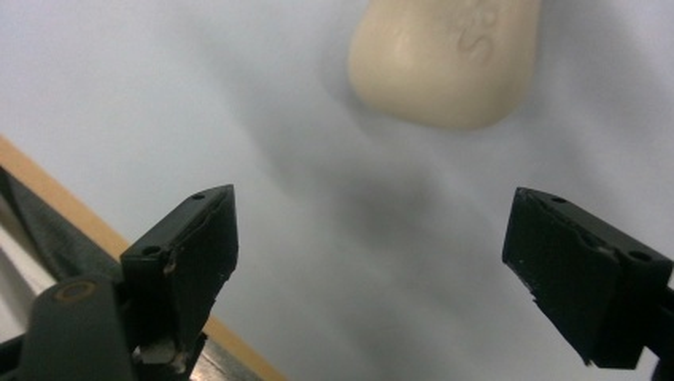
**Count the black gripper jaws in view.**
There are two black gripper jaws.

**What's the distance between the spot at pixel (x=654, y=283) and the bar near (x=447, y=56)?**
65 mm

**Guess how far the bar near (x=447, y=56) is from the lens.**
90 mm

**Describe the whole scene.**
A smooth, beige, rounded item that looks like a bar of soap rests on a pale surface, partly cut off by the top edge of the photo. Black gripper jaws reach in from the left and right. A tan edge strip runs diagonally across the lower left, with a dark grey area beyond it.

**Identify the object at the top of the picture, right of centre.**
It looks like a beige bar of soap with letters pressed into it.

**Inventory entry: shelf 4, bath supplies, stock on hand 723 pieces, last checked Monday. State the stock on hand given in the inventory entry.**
723 pieces

**What depth does the camera see the spot at pixel (x=412, y=88) at?**
97 mm

